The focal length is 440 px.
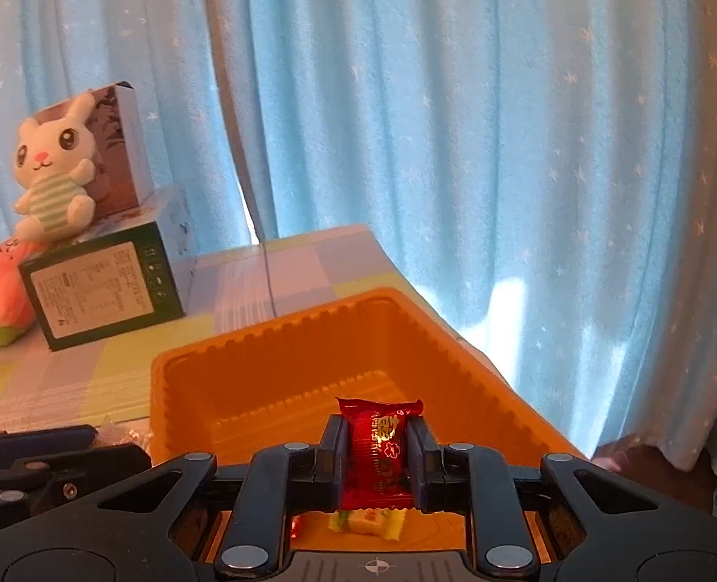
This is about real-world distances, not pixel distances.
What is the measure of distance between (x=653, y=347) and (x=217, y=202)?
3.259 feet

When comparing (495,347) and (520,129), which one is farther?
(495,347)

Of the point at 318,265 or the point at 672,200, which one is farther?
the point at 672,200

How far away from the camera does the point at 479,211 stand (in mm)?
771

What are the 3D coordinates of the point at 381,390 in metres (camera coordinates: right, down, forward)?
(0.019, 0.082, 0.366)

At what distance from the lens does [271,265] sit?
642mm

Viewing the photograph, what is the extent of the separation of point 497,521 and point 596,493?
1.02 inches

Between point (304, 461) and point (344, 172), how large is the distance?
2.371 ft

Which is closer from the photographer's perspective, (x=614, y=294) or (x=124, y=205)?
(x=124, y=205)

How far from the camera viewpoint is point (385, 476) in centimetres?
12.4

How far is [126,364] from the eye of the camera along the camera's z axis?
0.446 meters

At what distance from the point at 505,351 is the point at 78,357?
2.631 ft

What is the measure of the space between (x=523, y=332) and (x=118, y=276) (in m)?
0.765

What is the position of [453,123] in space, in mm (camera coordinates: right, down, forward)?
(154, -278, 699)

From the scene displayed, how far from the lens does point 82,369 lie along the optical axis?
17.55 inches

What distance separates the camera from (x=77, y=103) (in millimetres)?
477

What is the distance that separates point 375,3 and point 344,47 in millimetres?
93

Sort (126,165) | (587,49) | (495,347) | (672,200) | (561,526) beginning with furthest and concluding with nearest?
(495,347) → (672,200) → (587,49) → (126,165) → (561,526)

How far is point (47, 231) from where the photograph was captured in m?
0.459

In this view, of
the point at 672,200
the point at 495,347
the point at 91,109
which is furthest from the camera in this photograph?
the point at 495,347

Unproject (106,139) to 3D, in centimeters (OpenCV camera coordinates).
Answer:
(-34.3, -21.1, 52.5)

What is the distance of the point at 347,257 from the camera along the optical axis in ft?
2.078

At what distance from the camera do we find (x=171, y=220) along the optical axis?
55.8 centimetres
